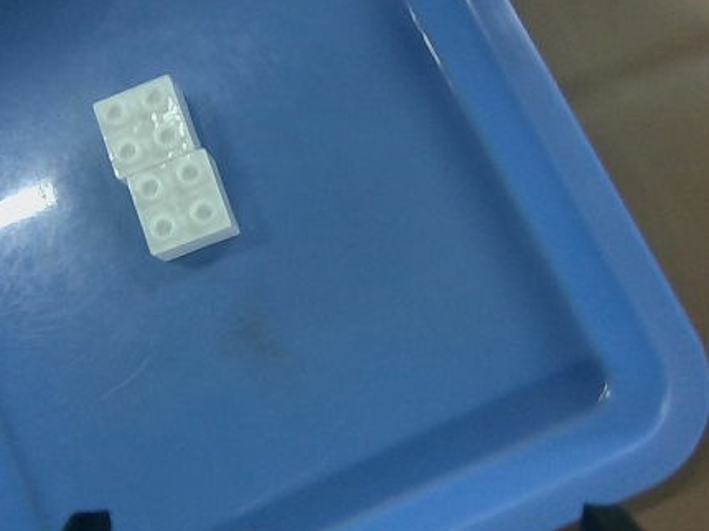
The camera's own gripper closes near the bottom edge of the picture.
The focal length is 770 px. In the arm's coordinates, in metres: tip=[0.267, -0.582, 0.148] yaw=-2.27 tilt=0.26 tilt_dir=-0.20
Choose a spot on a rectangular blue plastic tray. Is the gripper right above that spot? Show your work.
Rectangular blue plastic tray: at (320, 413)
Where the gripper would land: (364, 438)
Offset right in the picture ≈ -0.018 m
Offset up in the picture ≈ 0.010 m
Picture right, in the arm's axes = (cos(yaw), sin(yaw)) = (cos(-2.27), sin(-2.27)) = (-0.644, -0.765)
Picture up, in the arm's axes = (-sin(yaw), cos(yaw)) = (0.765, -0.644)
Move = offset right × picture right + offset up × picture up = -0.018 × (-0.644, -0.765) + 0.010 × (0.765, -0.644) = (0.019, 0.007) m
Target = tip + move = (0.267, -0.582) + (0.019, 0.007) = (0.286, -0.575) m
Length of the move = √(0.019² + 0.007²) = 0.02025 m
Lined up (within 0.02 m)? 0.02025 ≥ 0.02, so no
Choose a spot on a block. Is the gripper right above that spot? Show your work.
Block: at (177, 195)
Where the gripper would land: (364, 438)
Offset right in the picture ≈ -0.070 m
Offset up in the picture ≈ 0.096 m
Picture right, in the arm's axes = (cos(yaw), sin(yaw)) = (cos(-2.27), sin(-2.27)) = (-0.644, -0.765)
Picture up, in the arm's axes = (-sin(yaw), cos(yaw)) = (0.765, -0.644)
Move = offset right × picture right + offset up × picture up = -0.070 × (-0.644, -0.765) + 0.096 × (0.765, -0.644) = (0.119, -0.008) m
Target = tip + move = (0.267, -0.582) + (0.119, -0.008) = (0.386, -0.590) m
Length of the move = √(0.119² + (-0.008)²) = 0.119 m
Lined up (within 0.02 m)? 0.119 ≥ 0.02, so no
